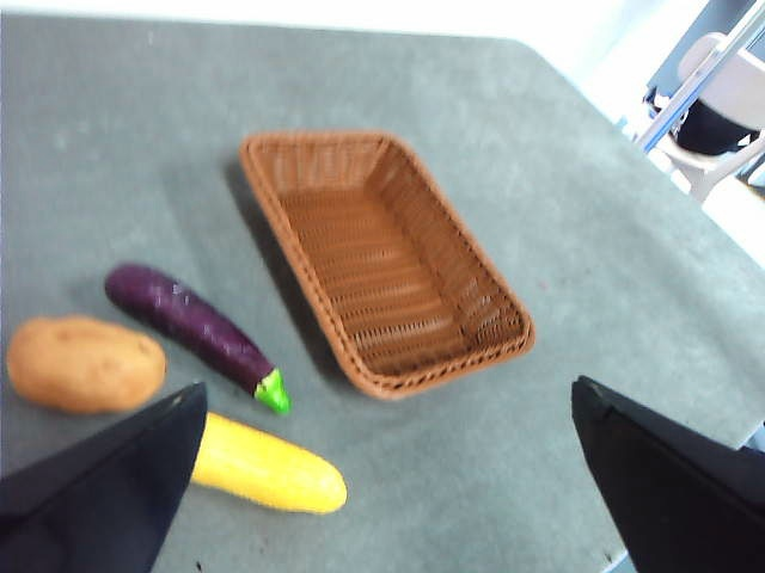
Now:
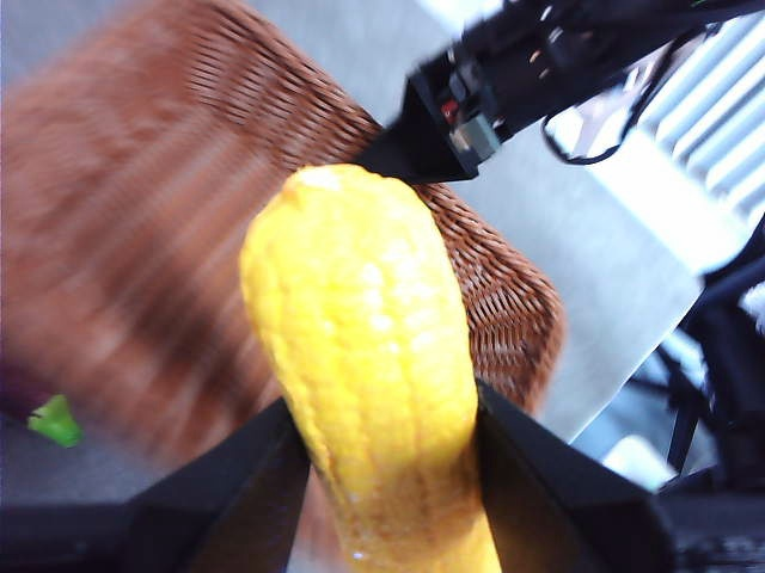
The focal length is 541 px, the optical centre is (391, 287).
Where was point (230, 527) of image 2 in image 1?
on the gripper
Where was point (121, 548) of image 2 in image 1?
on the gripper
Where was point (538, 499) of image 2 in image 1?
on the gripper
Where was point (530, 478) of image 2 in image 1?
on the gripper
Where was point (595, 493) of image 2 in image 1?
on the gripper
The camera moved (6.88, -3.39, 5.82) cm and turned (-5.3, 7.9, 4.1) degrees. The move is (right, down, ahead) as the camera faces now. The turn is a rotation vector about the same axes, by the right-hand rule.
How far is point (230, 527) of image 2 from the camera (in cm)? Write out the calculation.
In image 1: it moves with the camera, so can't triangulate
Estimated depth: about 10.3 cm
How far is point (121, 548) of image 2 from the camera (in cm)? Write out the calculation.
In image 1: it moves with the camera, so can't triangulate
Estimated depth: about 7.9 cm
